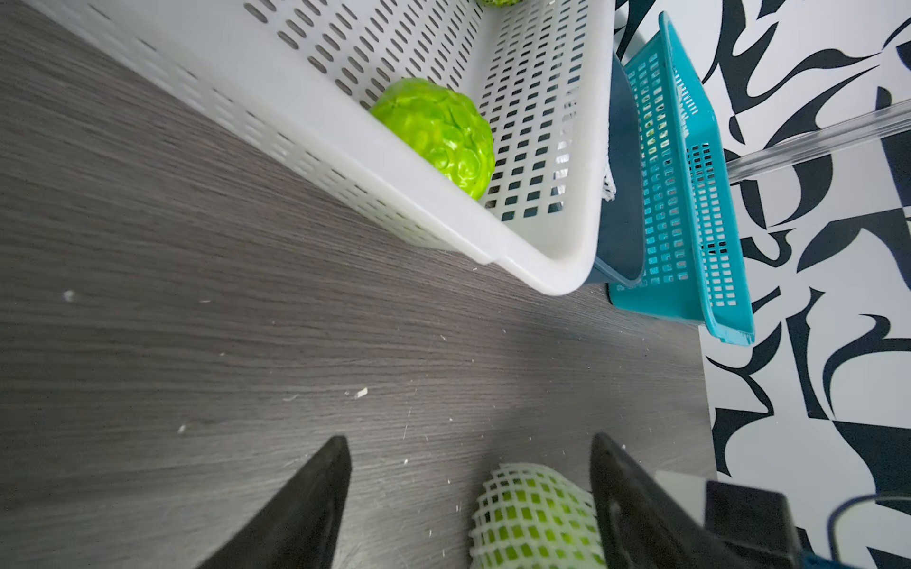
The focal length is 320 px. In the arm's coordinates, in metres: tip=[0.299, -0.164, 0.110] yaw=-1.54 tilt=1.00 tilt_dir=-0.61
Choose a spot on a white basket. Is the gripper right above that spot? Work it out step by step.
White basket: pixel (264, 64)
Where the gripper would land: (338, 420)
Error right in the picture ≈ -0.066 m
Error up in the picture ≈ 0.079 m
Picture right, in the arm's axes = (cos(yaw), sin(yaw)) = (cos(-1.54), sin(-1.54)) = (0.031, -1.000)
Picture up, in the arm's axes = (-sin(yaw), cos(yaw)) = (1.000, 0.031)
Move = error right × picture right + error up × picture up = -0.066 × (0.031, -1.000) + 0.079 × (1.000, 0.031) = (0.077, 0.068) m
Goal = tip + move = (0.299, -0.164) + (0.077, 0.068) = (0.376, -0.096) m
Length of the move = √(0.077² + 0.068²) = 0.103 m
Lined up (within 0.02 m)? 0.103 ≥ 0.02, so no
